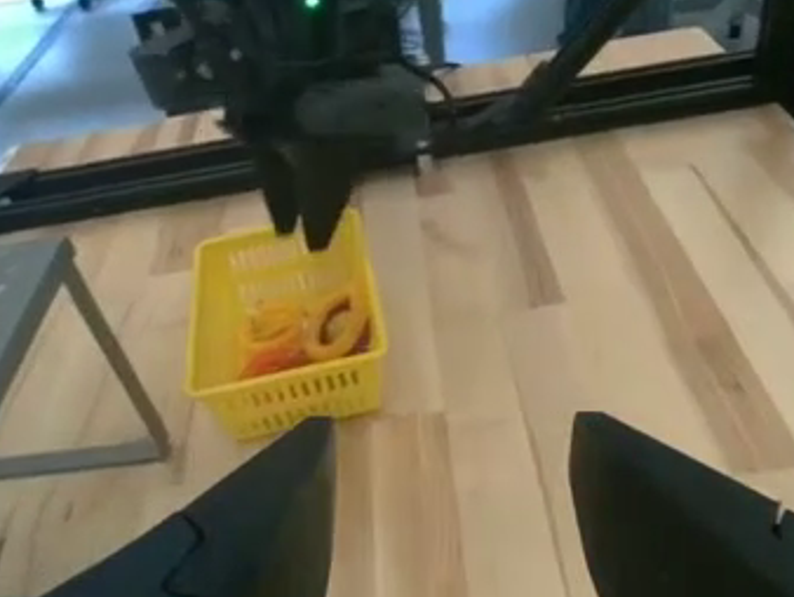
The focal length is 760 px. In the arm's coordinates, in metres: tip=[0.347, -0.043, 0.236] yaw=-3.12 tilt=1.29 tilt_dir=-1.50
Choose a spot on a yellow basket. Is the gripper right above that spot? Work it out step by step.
Yellow basket: at (254, 264)
Spot straight below the gripper: below the image
Error right in the image ≈ -0.136 m
Error up in the image ≈ 0.356 m
Image right, in the arm's axes = (cos(yaw), sin(yaw)) = (cos(-3.12), sin(-3.12)) = (-1.000, -0.022)
Image up, in the arm's axes = (-sin(yaw), cos(yaw)) = (0.022, -1.000)
Move = error right * image right + error up * image up = -0.136 * (-1.000, -0.022) + 0.356 * (0.022, -1.000) = (0.144, -0.353) m
Target = tip + move = (0.347, -0.043) + (0.144, -0.353) = (0.491, -0.396) m
Distance to move = sqrt(0.144^2 + (-0.353)^2) = 0.381 m
Lined up (within 0.02 m)? 0.381 >= 0.02, so no
